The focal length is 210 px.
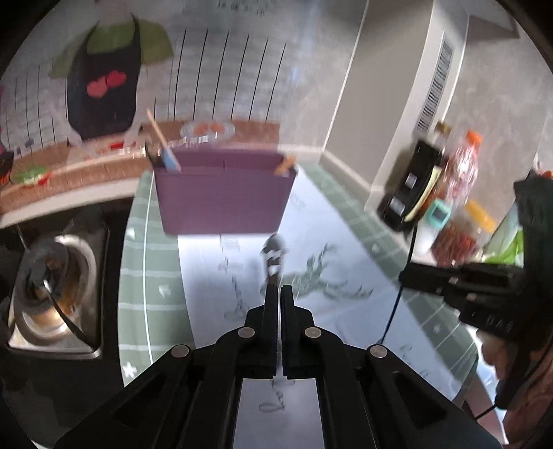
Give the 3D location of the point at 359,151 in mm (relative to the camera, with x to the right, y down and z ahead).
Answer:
(193, -191, 445)

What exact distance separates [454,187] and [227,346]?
48.6 cm

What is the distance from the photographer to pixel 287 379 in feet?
0.589

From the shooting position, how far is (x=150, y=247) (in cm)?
25.4

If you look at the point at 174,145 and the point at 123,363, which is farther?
the point at 174,145

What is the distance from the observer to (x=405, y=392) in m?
0.046

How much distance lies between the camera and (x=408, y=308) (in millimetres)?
274

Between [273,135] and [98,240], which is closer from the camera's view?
[98,240]

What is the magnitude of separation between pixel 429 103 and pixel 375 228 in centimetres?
32.4

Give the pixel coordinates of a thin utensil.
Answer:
(274, 257)

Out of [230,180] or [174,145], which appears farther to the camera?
[174,145]

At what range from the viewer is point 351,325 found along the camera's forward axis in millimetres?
241

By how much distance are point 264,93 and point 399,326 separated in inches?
19.60

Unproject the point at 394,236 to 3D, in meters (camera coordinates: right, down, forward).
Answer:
(0.260, 0.006, 0.419)

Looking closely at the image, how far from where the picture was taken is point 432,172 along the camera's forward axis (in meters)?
0.320

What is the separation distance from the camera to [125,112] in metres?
0.279

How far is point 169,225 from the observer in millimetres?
272

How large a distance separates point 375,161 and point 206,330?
442mm
